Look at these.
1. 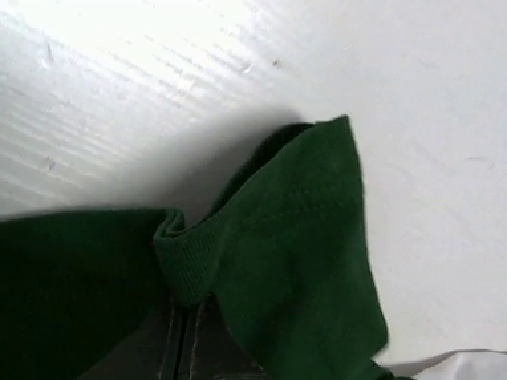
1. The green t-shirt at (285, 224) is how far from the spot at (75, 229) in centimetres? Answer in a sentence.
That's roughly 6.6 centimetres.
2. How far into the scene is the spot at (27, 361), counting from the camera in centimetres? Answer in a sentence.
That's 14.4 centimetres.
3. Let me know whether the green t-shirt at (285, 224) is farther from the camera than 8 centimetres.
yes
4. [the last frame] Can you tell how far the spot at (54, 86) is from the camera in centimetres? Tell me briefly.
13.7 centimetres, roughly.
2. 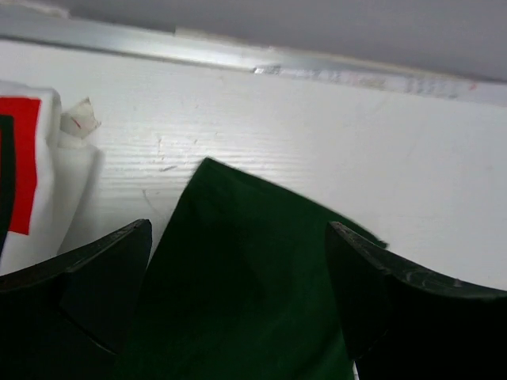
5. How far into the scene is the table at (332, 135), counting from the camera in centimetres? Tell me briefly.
About 26.8 centimetres from the camera.
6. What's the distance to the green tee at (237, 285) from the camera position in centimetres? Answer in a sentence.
Its depth is about 24.9 centimetres.
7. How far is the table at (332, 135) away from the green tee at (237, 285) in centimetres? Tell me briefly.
About 15.0 centimetres, straight-line.
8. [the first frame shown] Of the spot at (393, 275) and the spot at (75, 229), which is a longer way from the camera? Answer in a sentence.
It would be the spot at (393, 275).
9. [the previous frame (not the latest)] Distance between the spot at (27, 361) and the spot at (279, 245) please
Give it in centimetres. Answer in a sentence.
That's roughly 8.6 centimetres.
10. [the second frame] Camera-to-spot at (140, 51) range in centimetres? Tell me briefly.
Maybe 23.8 centimetres.
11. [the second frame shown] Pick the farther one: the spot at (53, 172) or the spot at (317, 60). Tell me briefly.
The spot at (317, 60), by depth.
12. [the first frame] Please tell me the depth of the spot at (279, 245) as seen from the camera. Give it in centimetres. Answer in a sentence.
Its depth is about 17.1 centimetres.
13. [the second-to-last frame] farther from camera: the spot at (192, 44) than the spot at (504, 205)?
no
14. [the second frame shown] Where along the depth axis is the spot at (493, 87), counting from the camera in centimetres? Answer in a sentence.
That's 32.1 centimetres.
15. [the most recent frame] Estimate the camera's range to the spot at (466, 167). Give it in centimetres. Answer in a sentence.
The camera is 30.5 centimetres from the spot at (466, 167).
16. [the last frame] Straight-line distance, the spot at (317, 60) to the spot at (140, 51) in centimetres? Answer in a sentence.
I'd say 15.0 centimetres.
